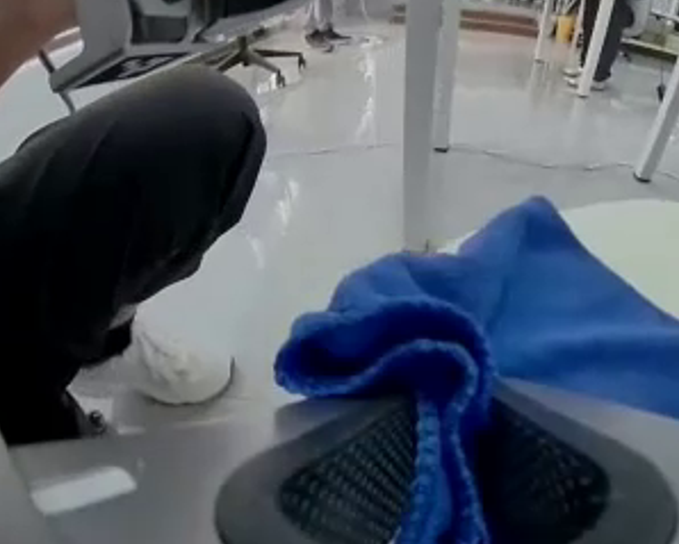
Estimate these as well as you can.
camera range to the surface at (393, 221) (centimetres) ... 83
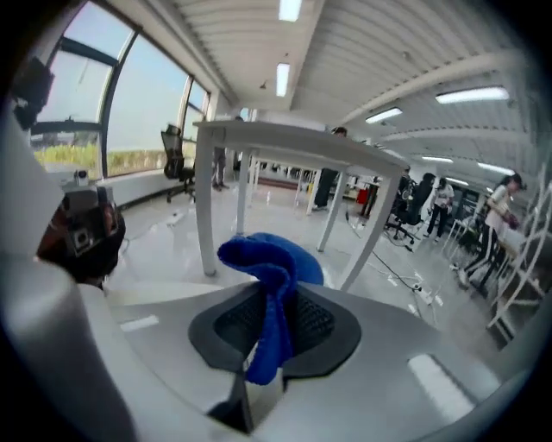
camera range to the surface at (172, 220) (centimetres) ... 112
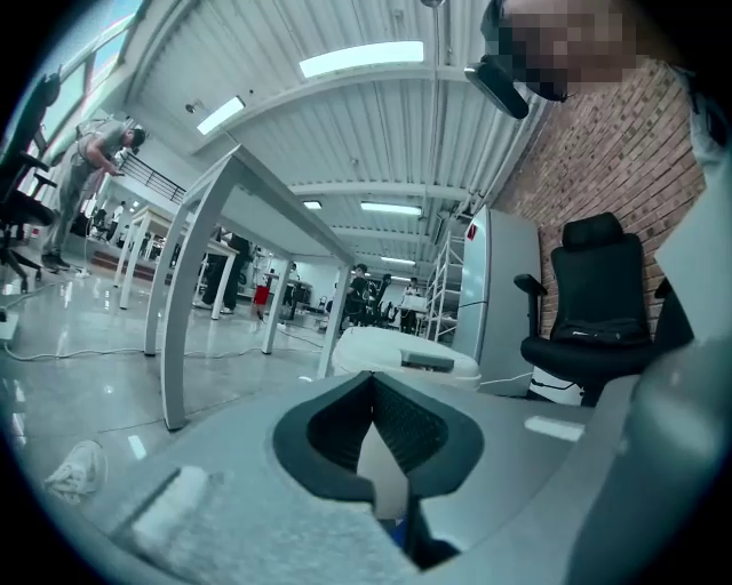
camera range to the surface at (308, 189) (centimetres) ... 325
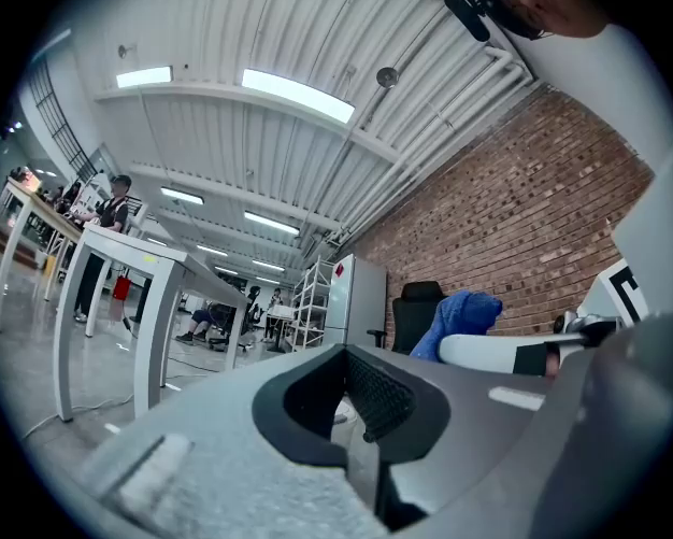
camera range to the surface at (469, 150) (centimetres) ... 115
